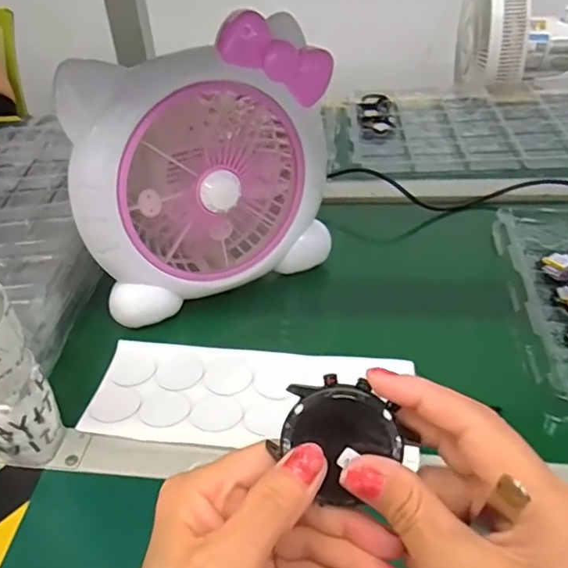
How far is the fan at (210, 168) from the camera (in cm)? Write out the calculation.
Opposite edges: (230, 13), (228, 290)
Physical size: about 27.4 cm
Size in pixels = sqrt((230 - 228)^2 + (290 - 13)^2) = 277 px
Focal length: about 570 px
Distance from the camera = focal length * physical size / size in pixels = 570 * 27.4 / 277 = 56.4 cm
